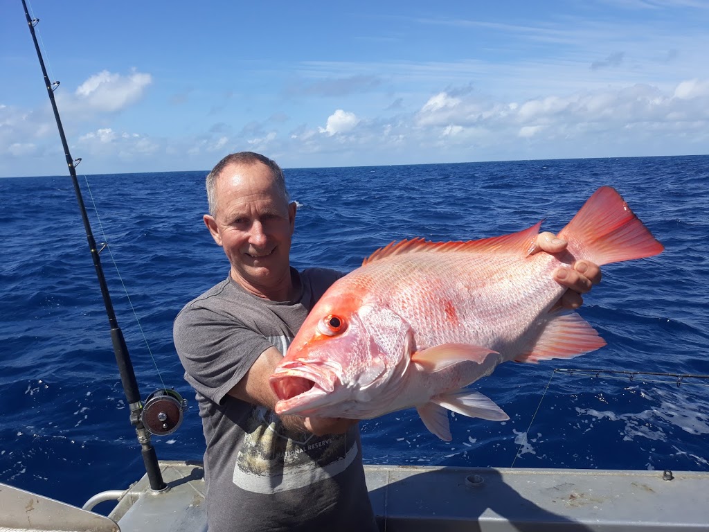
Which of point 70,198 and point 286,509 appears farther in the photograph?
point 70,198

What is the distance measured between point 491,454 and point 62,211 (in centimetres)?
2341

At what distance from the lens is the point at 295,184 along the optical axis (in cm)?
4556

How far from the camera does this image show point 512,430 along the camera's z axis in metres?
5.00

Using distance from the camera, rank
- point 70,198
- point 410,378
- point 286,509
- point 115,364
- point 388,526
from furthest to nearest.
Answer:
1. point 70,198
2. point 115,364
3. point 388,526
4. point 286,509
5. point 410,378

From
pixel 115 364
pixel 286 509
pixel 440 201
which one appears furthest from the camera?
pixel 440 201

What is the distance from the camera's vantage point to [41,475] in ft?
15.8

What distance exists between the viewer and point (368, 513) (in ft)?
7.63

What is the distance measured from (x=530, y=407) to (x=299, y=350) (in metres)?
4.31

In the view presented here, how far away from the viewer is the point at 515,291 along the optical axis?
210 cm

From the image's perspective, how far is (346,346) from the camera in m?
1.58

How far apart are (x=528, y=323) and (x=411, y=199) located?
2049 cm

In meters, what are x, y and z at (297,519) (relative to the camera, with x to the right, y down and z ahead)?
(-0.23, 1.01, 2.05)

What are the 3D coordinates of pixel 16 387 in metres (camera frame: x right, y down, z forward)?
(-4.06, 1.46, 6.21)

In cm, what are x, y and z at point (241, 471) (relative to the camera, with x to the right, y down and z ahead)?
(-44, 80, 201)

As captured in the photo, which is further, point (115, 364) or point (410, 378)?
point (115, 364)

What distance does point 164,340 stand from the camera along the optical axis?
729 centimetres

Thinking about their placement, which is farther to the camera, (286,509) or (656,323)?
(656,323)

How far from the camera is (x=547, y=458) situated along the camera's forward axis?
15.2 feet

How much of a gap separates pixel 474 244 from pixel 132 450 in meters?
4.40

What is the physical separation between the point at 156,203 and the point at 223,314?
2744 centimetres

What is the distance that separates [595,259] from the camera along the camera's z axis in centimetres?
221

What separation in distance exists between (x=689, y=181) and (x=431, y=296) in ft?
102
